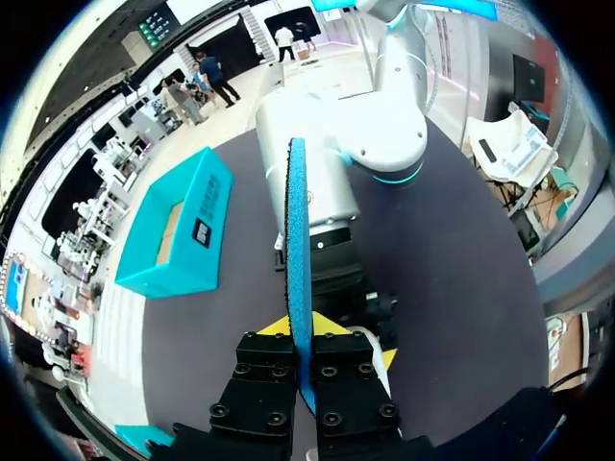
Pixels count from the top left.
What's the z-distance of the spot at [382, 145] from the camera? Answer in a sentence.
The distance from the camera to the spot at [382, 145] is 7.5 in.
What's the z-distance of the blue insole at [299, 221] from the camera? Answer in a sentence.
The distance from the camera to the blue insole at [299, 221] is 3.1 in.
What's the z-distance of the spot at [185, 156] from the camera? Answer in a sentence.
The distance from the camera to the spot at [185, 156] is 120.0 in.
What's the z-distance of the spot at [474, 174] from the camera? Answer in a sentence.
The distance from the camera to the spot at [474, 174] is 13.1 in.
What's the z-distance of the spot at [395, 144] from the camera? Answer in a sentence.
The distance from the camera to the spot at [395, 144] is 7.2 in.
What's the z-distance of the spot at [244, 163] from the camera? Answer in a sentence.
The distance from the camera to the spot at [244, 163] is 24.4 in.
